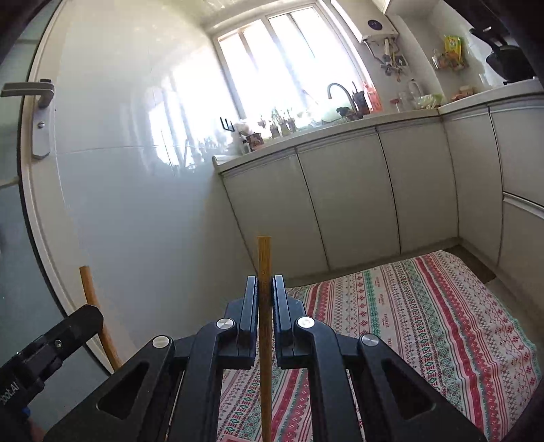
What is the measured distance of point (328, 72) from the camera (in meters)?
1.255

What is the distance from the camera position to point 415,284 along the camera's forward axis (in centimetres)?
39.7

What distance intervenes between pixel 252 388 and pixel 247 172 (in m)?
0.908

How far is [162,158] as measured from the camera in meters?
0.655

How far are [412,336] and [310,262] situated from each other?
0.797m

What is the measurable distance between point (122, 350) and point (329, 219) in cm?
96.3

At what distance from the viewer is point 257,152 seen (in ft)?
3.113

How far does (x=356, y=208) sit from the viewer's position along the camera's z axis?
0.924 meters

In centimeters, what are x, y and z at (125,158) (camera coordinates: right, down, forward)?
(-41.9, -21.4, 49.9)

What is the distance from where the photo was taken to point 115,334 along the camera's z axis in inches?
13.68

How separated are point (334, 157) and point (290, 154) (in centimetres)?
20.3

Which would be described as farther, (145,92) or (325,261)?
(325,261)

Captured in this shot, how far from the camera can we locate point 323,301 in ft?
1.625

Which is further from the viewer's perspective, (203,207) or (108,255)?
(203,207)

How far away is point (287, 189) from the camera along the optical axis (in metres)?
0.982

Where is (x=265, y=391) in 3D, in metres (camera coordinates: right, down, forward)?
(0.000, 0.110, 0.110)

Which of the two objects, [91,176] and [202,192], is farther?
[202,192]
